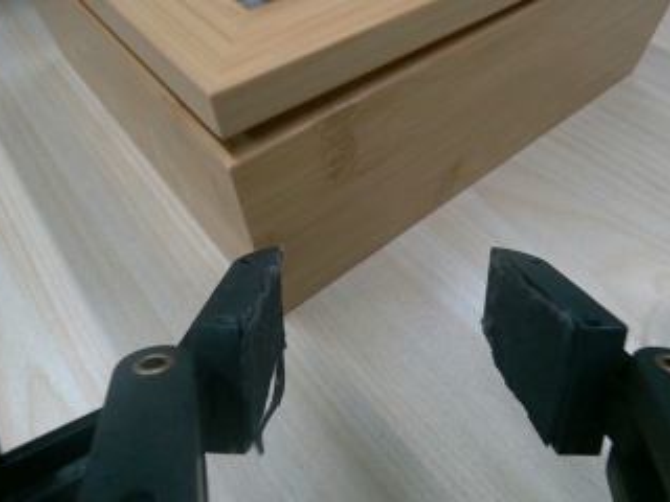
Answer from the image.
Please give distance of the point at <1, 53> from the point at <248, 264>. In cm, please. 28.6
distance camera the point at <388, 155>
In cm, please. 13.9
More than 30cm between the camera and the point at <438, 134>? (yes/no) no
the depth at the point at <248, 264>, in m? 0.091
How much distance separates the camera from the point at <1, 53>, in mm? 274
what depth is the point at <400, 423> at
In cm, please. 13.8
